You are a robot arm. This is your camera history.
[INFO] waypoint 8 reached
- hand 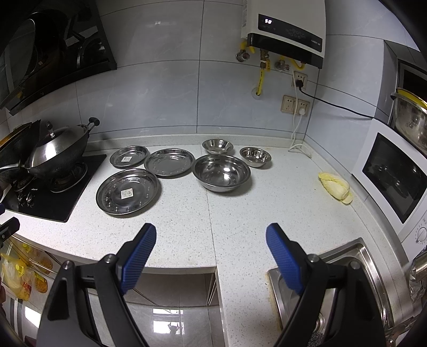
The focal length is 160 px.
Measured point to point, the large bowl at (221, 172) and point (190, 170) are 11.1 centimeters apart.
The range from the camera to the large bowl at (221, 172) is 55.6 centimeters.
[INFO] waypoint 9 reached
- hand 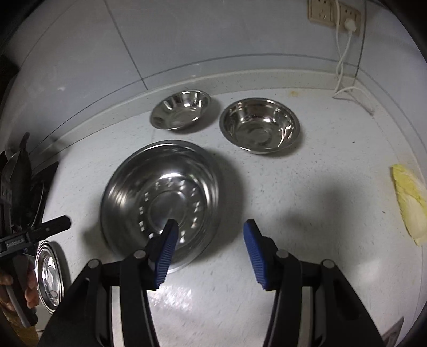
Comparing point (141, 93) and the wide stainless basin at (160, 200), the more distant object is point (141, 93).
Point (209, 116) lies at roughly 31.2 centimeters from the camera.
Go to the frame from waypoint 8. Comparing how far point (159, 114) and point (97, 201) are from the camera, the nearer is point (97, 201).
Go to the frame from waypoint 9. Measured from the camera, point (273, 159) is 24.0 centimeters away.
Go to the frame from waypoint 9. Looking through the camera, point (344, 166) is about 20.7 centimeters away.
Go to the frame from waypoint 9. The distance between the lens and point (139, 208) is 23.3 centimeters.
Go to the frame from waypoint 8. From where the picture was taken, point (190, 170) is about 57.4 centimeters away.
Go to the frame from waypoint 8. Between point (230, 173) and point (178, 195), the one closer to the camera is point (178, 195).
